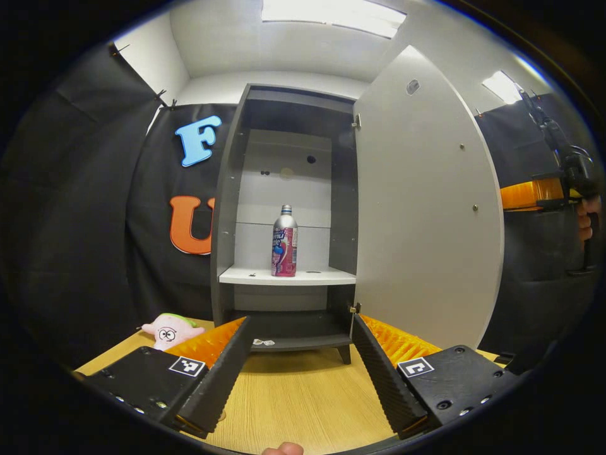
Estimate how far the cabinet shelf at pixel (287, 276) lies from the bottle at pixel (284, 241) in the physical scene. approx 9.8 cm
Please compute the straight-line distance between pixel (266, 131) and pixel (244, 243). Around 52.1 cm, point to point.
How far off is pixel (314, 346) from whoever took this picture? It's about 42.9 cm away.
Checking: how far is the cabinet shelf at pixel (287, 276) from my camera right now? It's about 48.2 cm away.
I'd like to know the distance between pixel (445, 137) and pixel (314, 346). Roughly 58.0 cm.
Need to know the nearer one: pixel (406, 163) or the bottle at pixel (284, 241). Pixel (406, 163) is closest.
